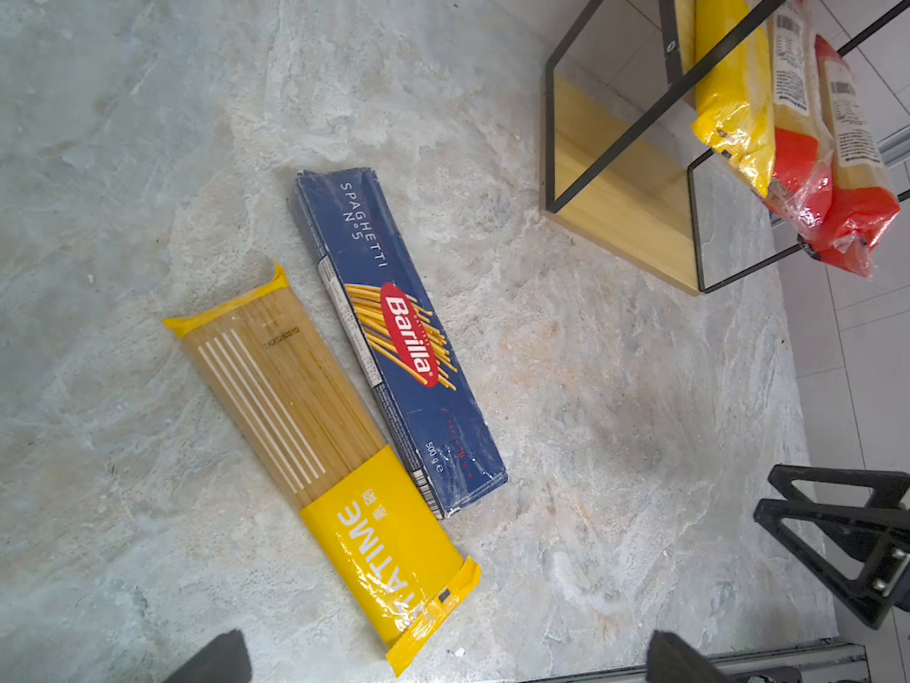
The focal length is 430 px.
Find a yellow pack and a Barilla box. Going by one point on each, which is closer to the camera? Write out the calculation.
Yellow pack: pixel (273, 374), depth ≈ 29.0 cm
Barilla box: pixel (388, 318), depth ≈ 33.2 cm
Compare the depths: 29.0 < 33.2
Closer to the camera: yellow pack
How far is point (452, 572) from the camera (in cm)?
32.7
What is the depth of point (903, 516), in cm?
24.9
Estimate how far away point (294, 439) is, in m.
0.287
